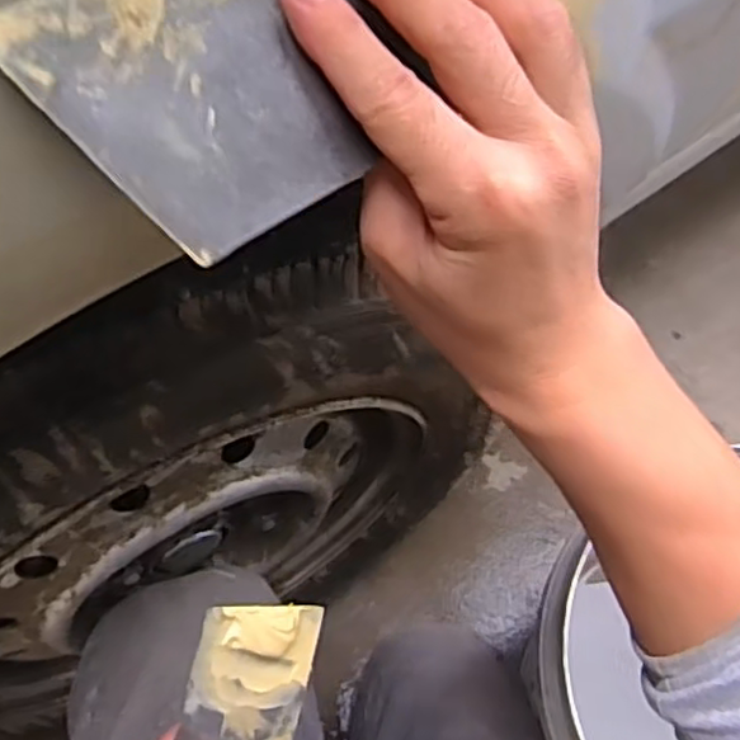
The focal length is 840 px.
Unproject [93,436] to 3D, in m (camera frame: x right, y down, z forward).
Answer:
(-0.120, 0.029, 0.376)

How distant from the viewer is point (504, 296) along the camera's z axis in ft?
0.825

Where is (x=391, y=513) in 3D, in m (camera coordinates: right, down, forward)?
(0.020, 0.132, 0.766)

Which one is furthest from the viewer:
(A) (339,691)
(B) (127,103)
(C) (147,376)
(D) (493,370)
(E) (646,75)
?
(A) (339,691)

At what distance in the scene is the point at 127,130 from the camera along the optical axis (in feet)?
0.724

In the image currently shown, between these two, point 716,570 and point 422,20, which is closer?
point 422,20

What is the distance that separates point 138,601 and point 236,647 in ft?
0.757

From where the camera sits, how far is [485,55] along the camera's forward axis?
0.230 m

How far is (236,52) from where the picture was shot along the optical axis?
23.5 centimetres

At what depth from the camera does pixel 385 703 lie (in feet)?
2.297

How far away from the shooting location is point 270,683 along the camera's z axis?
0.394 meters

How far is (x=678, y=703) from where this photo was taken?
11.67 inches

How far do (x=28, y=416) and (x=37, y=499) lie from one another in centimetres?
4.8

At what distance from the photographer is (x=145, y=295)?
35.4cm

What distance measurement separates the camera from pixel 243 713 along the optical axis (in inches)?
15.17

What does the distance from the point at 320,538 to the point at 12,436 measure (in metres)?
0.444

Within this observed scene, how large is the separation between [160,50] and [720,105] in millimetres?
459

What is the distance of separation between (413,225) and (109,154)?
0.287 feet

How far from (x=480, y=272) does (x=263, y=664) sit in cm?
23.3

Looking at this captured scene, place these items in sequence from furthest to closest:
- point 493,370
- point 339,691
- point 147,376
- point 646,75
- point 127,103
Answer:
point 339,691 > point 646,75 > point 147,376 > point 493,370 > point 127,103

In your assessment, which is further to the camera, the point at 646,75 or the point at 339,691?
the point at 339,691

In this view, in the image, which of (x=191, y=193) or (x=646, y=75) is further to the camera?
(x=646, y=75)

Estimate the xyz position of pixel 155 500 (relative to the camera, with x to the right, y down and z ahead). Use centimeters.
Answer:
(-12.8, 7.9, 51.2)
